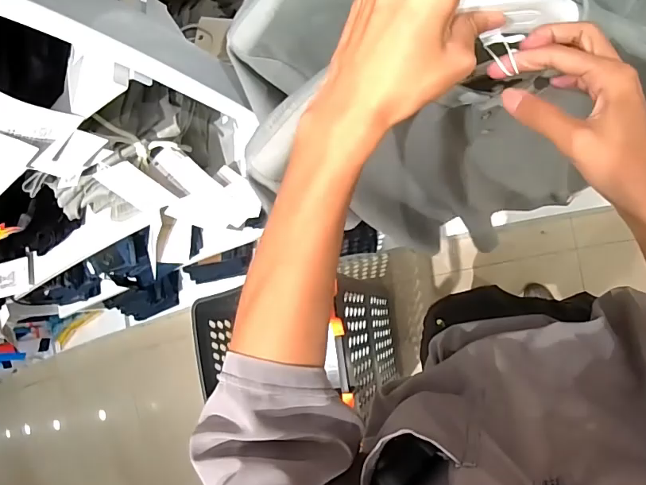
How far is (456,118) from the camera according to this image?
43.3 centimetres

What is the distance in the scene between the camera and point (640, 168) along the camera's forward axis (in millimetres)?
220

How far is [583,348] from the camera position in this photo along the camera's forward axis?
361 mm

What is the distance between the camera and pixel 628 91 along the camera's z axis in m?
0.226

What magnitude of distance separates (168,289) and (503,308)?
1327 mm

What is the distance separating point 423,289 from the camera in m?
1.460

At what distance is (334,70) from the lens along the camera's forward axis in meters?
0.278

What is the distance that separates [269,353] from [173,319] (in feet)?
5.696

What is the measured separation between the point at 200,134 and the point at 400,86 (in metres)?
0.566

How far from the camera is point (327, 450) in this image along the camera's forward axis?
324 millimetres

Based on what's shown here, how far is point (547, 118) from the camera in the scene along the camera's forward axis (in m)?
0.245

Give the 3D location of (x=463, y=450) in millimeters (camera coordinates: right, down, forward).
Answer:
(93, 141, 302)

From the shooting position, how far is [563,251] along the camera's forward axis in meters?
1.296

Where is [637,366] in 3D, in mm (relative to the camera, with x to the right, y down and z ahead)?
(264, 98, 343)

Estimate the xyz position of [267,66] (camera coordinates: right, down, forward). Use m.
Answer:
(-0.067, -0.185, 0.495)

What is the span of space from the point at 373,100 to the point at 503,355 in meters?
0.249
